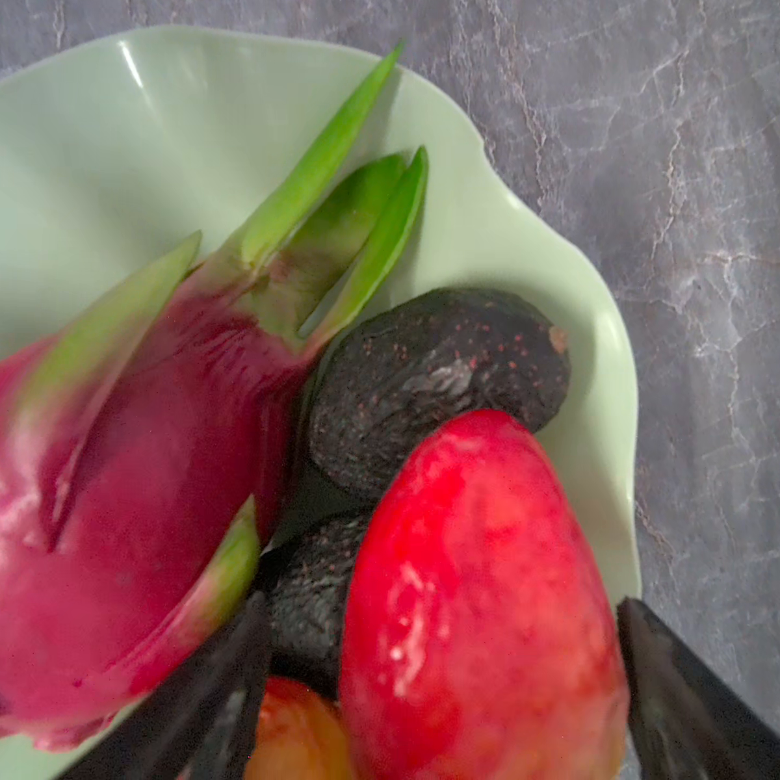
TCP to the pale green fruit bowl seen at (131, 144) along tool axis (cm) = 7
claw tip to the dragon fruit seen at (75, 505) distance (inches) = 3
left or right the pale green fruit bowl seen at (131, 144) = left
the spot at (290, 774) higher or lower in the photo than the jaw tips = lower
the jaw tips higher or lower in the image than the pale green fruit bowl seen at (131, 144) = lower
